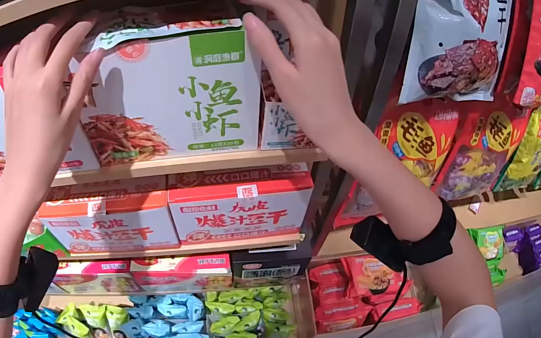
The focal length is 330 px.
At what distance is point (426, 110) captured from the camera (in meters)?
0.544

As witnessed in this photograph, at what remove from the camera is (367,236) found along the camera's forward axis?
0.303 meters

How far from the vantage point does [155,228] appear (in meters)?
0.450

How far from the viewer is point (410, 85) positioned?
1.349 feet

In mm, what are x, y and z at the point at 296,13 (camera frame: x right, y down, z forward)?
(23, -113, 219)

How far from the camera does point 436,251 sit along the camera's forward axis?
253 mm

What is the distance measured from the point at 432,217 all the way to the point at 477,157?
21.10 inches

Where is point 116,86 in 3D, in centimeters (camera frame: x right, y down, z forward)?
(-13.4, -7.7, 26.0)

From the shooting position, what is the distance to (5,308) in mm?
191

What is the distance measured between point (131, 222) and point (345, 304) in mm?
627

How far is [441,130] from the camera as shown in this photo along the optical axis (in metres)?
0.562

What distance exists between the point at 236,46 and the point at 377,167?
0.150m

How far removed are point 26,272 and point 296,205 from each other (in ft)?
1.200

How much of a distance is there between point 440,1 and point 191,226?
0.473 metres

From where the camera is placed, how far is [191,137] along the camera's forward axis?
0.331 m

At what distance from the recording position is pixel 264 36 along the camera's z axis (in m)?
0.229

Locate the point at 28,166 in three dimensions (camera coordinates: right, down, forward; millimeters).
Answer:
(-177, -6, 192)
